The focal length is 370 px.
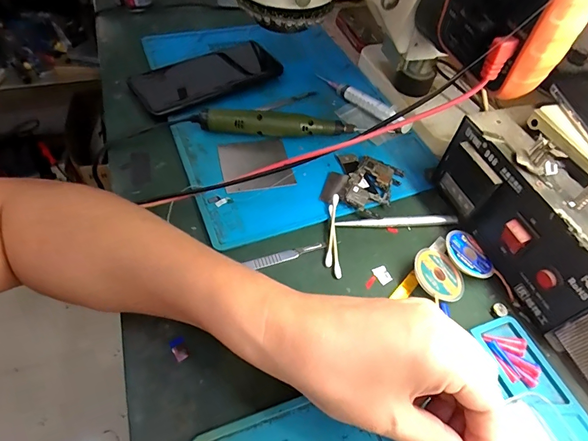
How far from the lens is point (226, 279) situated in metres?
0.212

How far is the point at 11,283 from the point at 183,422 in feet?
0.537

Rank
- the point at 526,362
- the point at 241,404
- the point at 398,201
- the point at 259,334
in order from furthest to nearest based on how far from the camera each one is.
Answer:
the point at 398,201 → the point at 526,362 → the point at 241,404 → the point at 259,334

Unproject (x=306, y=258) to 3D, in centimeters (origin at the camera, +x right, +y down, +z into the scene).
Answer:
(1.1, 3.1, 31.1)

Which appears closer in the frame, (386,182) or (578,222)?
(578,222)

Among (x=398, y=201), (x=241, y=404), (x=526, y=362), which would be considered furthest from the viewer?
(x=398, y=201)

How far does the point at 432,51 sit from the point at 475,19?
15.1 cm

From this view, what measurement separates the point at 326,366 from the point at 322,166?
231 mm

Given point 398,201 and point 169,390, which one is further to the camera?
point 398,201

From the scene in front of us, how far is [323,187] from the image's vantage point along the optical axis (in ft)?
1.167

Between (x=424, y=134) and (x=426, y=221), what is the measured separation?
120 mm

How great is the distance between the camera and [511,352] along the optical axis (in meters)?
0.269

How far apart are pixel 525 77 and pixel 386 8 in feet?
0.510

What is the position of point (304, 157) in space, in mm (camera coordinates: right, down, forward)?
(8, -48, 281)

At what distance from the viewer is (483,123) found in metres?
0.296

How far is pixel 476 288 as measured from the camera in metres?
0.304

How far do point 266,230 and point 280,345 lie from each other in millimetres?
145

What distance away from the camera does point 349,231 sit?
0.331 m

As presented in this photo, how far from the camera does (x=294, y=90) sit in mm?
462

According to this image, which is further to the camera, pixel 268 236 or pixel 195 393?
pixel 268 236

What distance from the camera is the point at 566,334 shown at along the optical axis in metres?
0.269

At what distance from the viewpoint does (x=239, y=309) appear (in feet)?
0.641

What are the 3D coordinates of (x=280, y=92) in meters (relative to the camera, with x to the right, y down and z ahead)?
(-0.016, -0.156, 0.453)
